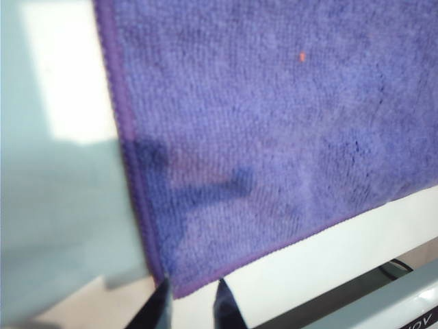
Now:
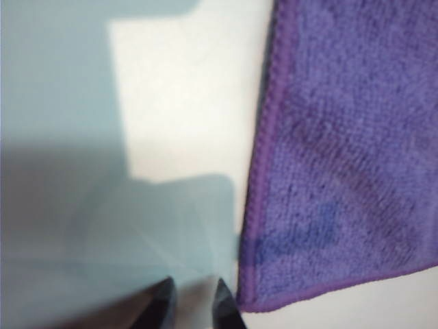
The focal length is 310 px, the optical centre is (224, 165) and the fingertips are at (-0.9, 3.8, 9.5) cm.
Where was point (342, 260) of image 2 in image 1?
[240, 241]
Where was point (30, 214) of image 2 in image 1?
out of view
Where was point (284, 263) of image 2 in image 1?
[189, 256]
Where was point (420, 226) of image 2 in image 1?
[294, 202]
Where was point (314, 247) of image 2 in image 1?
[210, 238]
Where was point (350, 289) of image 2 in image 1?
[255, 262]
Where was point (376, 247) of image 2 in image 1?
[267, 224]
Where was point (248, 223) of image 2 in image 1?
[144, 235]
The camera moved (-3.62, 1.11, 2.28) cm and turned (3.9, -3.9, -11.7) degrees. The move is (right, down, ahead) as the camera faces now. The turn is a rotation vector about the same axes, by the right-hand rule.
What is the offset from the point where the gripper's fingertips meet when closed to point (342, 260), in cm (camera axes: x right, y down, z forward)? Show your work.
In image 1: (240, 241)
Lens distortion: small
Corrected for the turn = (240, 241) rotated by (-3.9, 3.9, 11.7) degrees = (243, 268)
Shift in x = 243 - 342 = -99 px
Pixels from centre = 243 - 224 = 19 px
Depth = (focal length * move right - pixels from centre * move ahead) / shift = (310 * (-3.62) - 19 * 2.28) / (-99) = (-1122.2 - 43.32) / (-99) = -1165.52 / (-99) = 11.8 cm
Right of the camera = (x - centre x) * depth / focal length = (342 - 224) * 11.8 / 310 = 4.5 cm
Down from the camera = (y - centre y) * depth / focal length = (260 - 165) * 11.8 / 310 = 3.6 cm
From the fingertips = (right, down, depth) - fingertips = (4.5, 3.6, 11.8) - (-0.9, 3.8, 9.5) = (5.4, -0.2, 2.3) cm
Between the fingers? no
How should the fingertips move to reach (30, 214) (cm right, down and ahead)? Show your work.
In image 1: out of view, so can't triangulate
Depth by eye ~ 7.7 cm
Right of the camera = (x - centre x) * depth / focal length = (30 - 224) * 7.7 / 310 = -4.8 cm
Down from the camera = (y - centre y) * depth / focal length = (214 - 165) * 7.7 / 310 = 1.2 cm
From the fingertips = (right, down, depth) - fingertips = (-4.8, 1.2, 7.7) - (-0.9, 3.8, 9.5) = (-3.9, -2.6, -1.8) cm
Between the fingers? no
